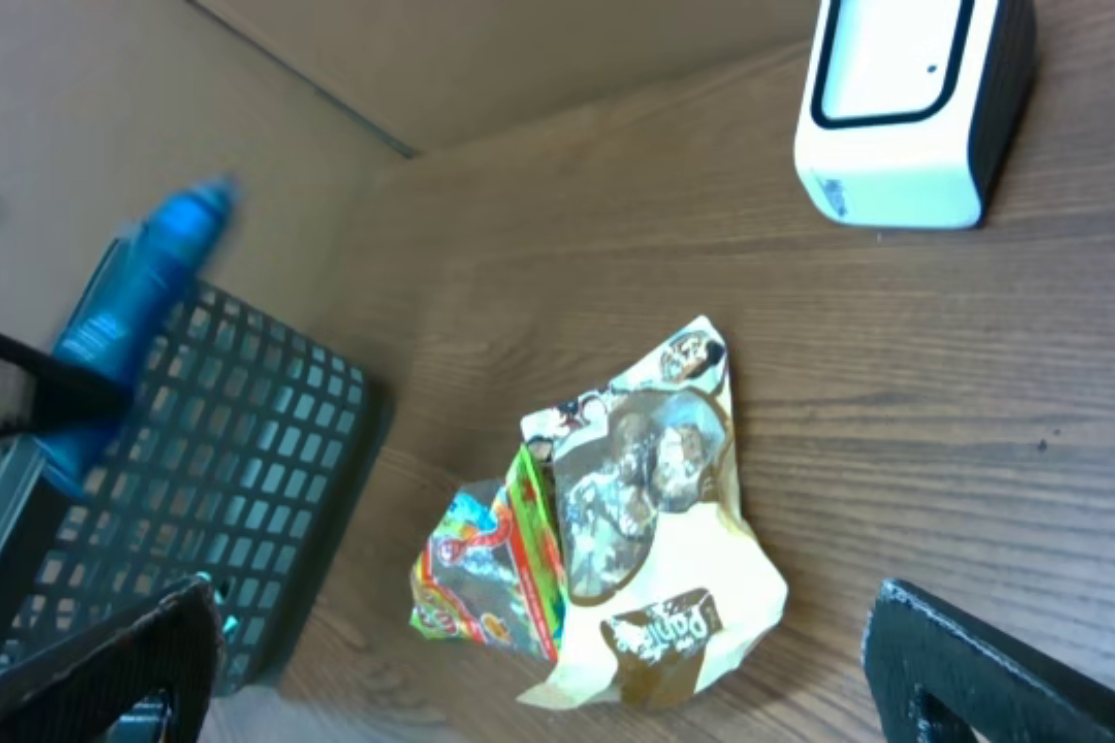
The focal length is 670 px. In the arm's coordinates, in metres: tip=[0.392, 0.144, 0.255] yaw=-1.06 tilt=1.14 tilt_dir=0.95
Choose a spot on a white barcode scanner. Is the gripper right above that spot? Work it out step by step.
White barcode scanner: pixel (924, 62)
Where the gripper would land: (1001, 714)
Error right in the image ≈ 0.066 m (measured in the arm's xy plane; from this camera angle, the point appears left of the landing spot)
Error up in the image ≈ 0.267 m
Image right, in the arm's axes = (cos(yaw), sin(yaw)) = (cos(-1.06), sin(-1.06)) = (0.489, -0.872)
Image up, in the arm's axes = (-sin(yaw), cos(yaw)) = (0.872, 0.489)
Move = error right × image right + error up × image up = 0.066 × (0.489, -0.872) + 0.267 × (0.872, 0.489) = (0.265, 0.073) m
Goal = tip + move = (0.392, 0.144) + (0.265, 0.073) = (0.657, 0.217) m
Length of the move = √(0.265² + 0.073²) = 0.275 m
Lined up (within 0.02 m)? 0.275 ≥ 0.02, so no
